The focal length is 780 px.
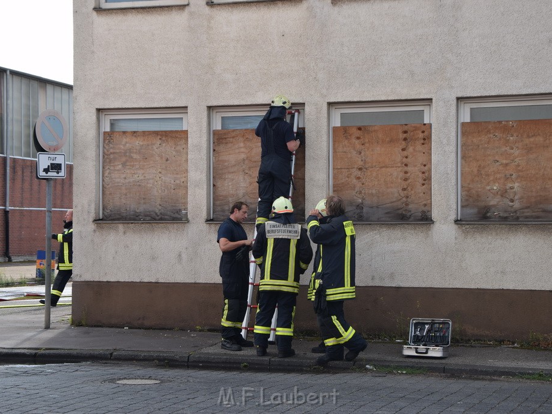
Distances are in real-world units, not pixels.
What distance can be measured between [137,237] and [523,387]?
244 inches

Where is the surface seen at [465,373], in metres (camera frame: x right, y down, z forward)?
(2.12, 1.86, 8.71)

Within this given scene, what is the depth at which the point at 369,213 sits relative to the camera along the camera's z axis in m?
11.1

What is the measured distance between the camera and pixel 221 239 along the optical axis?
33.1 feet

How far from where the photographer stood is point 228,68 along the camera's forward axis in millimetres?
11502

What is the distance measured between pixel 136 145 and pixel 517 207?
18.8ft

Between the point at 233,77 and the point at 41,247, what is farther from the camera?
the point at 41,247

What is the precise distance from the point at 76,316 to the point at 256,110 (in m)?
4.20

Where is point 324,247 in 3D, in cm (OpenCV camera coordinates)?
(58, 48, 930)

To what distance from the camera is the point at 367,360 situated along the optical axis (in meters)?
9.19

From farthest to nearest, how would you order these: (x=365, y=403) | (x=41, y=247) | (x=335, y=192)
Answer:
(x=41, y=247) > (x=335, y=192) > (x=365, y=403)

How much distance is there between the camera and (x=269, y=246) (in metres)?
9.47

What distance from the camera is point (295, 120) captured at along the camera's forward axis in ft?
36.2

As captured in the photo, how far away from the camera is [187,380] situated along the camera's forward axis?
8.11m

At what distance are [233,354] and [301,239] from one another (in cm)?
163

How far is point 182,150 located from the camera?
1183cm

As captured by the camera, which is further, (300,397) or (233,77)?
(233,77)

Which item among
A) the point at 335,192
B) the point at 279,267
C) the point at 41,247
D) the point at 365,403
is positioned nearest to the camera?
the point at 365,403

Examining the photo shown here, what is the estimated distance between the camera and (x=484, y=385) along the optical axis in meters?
7.99

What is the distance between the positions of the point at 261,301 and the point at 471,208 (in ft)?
10.8

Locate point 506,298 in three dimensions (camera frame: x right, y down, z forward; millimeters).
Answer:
(3082, 1222, 10382)

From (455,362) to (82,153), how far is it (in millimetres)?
6518

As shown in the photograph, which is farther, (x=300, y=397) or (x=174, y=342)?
(x=174, y=342)
